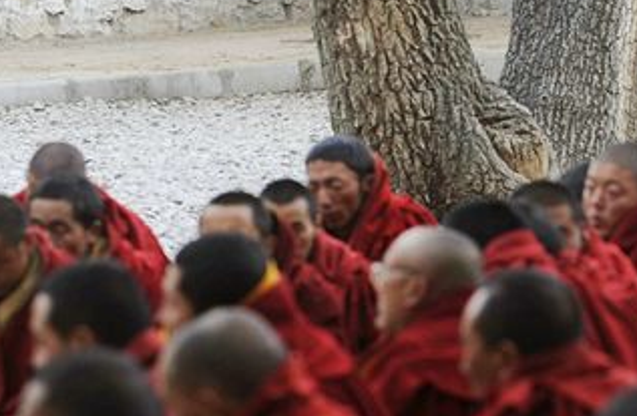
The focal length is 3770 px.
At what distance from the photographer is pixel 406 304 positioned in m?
7.71

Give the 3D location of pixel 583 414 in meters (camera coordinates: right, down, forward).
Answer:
(0.45, 0.35, 6.43)

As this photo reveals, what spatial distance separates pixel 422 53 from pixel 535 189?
438 centimetres

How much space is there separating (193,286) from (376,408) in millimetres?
449

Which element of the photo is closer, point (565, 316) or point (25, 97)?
point (565, 316)

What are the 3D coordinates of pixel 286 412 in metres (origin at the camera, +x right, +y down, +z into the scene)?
(-0.05, 0.33, 6.03)

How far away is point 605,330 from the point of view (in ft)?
27.4

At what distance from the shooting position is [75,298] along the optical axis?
695 cm

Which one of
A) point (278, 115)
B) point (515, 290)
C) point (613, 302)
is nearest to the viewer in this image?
point (515, 290)

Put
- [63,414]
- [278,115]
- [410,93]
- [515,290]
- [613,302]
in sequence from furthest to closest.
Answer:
[278,115] > [410,93] > [613,302] > [515,290] > [63,414]

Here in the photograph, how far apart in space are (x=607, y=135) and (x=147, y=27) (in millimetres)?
13643

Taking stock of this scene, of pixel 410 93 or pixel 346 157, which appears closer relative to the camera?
pixel 346 157

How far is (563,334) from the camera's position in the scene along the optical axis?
6480 millimetres

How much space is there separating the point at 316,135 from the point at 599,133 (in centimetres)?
530

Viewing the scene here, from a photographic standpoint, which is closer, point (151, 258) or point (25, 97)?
point (151, 258)

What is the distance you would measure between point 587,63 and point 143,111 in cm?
780

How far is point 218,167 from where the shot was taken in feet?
59.8

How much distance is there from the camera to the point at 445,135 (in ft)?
45.6

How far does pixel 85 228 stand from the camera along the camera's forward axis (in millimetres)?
9713

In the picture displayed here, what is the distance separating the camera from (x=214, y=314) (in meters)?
6.06

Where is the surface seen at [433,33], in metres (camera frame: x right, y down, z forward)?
(0.42, -0.64, 13.89)

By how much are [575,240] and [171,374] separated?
133 inches

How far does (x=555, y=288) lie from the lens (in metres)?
6.46
